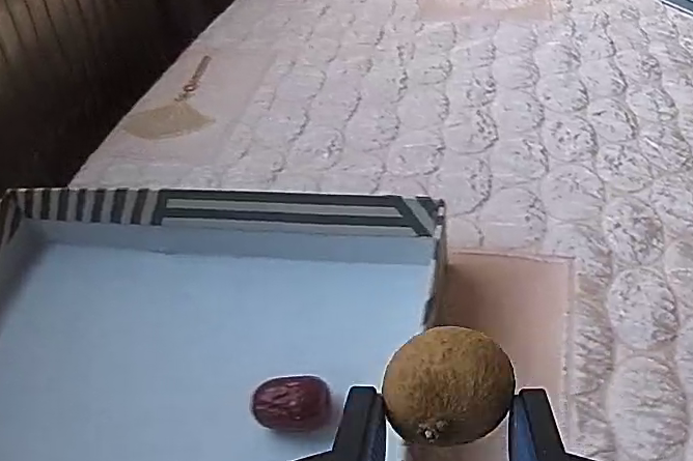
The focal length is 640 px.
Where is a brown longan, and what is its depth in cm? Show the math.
Pixel: (449, 385)
Edges: (382, 386), (516, 386)
Span in the image = 516 - 382 = 134 px
Real span: about 2.5 cm
Depth = focal length * real span / span in the image = 640 * 2.5 / 134 = 11.9 cm
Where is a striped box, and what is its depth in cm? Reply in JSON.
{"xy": [214, 209], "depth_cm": 26.4}
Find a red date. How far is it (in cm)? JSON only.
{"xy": [292, 401], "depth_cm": 20.6}
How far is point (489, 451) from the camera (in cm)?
21.1
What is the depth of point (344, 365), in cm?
23.6
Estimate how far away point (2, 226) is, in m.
0.264
